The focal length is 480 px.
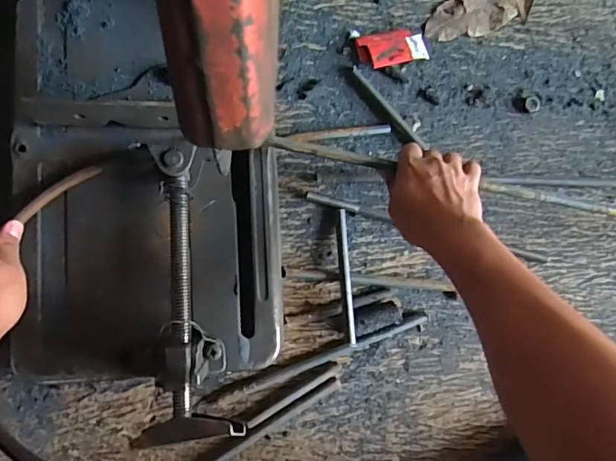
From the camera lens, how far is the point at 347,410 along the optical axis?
545mm

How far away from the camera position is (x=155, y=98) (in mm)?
489

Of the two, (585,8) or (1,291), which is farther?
(585,8)

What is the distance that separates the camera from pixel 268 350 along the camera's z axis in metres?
0.474

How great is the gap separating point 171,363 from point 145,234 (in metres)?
0.135

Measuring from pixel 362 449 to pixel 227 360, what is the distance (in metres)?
0.198

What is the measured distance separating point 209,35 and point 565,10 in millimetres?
664

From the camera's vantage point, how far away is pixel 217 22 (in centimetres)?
11.7

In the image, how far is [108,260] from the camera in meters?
0.475

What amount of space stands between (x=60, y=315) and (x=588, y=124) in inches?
25.47

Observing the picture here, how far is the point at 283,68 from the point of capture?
57.7cm

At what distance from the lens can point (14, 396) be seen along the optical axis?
1.671 ft

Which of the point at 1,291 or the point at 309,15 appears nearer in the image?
the point at 1,291

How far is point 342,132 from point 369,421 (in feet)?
1.094

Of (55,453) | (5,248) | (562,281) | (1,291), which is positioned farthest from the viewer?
(562,281)

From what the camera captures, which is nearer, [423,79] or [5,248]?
[5,248]

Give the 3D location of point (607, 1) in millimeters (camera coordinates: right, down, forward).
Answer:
(393, -300, 636)

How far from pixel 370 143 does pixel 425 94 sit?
9.5 centimetres

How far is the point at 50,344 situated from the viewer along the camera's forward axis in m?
0.459

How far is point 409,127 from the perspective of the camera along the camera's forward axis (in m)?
0.579

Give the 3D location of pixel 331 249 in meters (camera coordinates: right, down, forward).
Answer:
(0.027, 0.022, 0.559)

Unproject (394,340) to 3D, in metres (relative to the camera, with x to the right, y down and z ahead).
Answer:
(0.099, 0.126, 0.556)

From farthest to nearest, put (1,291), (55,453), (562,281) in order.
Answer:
1. (562,281)
2. (55,453)
3. (1,291)
